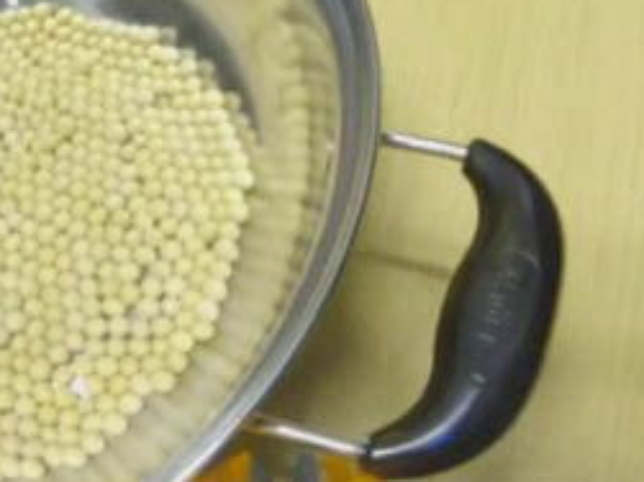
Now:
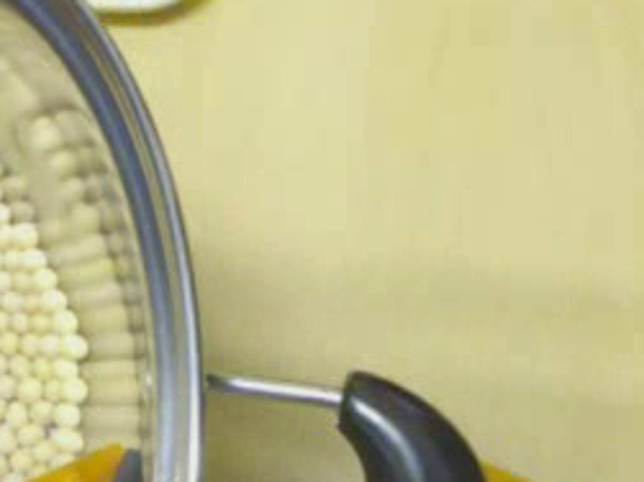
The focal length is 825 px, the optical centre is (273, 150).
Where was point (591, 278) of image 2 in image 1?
[497, 51]
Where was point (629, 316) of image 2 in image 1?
[537, 89]
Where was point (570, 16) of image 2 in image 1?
out of view
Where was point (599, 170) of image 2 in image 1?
out of view
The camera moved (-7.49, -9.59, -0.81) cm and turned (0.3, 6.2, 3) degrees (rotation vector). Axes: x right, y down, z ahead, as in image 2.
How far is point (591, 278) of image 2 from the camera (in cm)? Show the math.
Match in image 1: (497, 51)
Lens distortion: too large to triangulate
Depth ≈ 29.3 cm
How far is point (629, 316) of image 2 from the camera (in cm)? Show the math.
Match in image 1: (537, 89)
Lens distortion: too large to triangulate
Depth ≈ 28.2 cm
